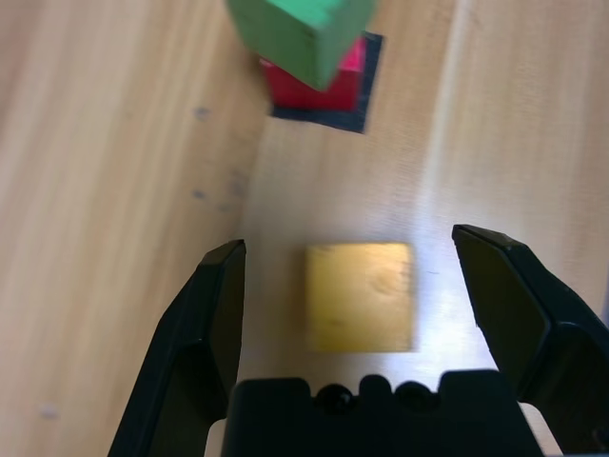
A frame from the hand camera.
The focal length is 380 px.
Does the gap between the lens and point <63, 77> exceed 9 cm? Reply YES or NO.
Answer: YES
depth from camera for point <191, 347>
Answer: roughly 7 cm
Can you tell how far point <428, 219> is from the camera?
Answer: roughly 18 cm
If I drew a straight line from point <211, 115> to point <428, 219>, how long would it be?
Answer: roughly 12 cm
From where this photo was taken, how far away is point <68, 341>?
Answer: roughly 18 cm
Quick one: depth of point <211, 115>?
Answer: roughly 19 cm
Give me the range from the camera to point <80, 416>.
Answer: roughly 18 cm
What's the camera depth reading for point <135, 194>?
Answer: roughly 19 cm
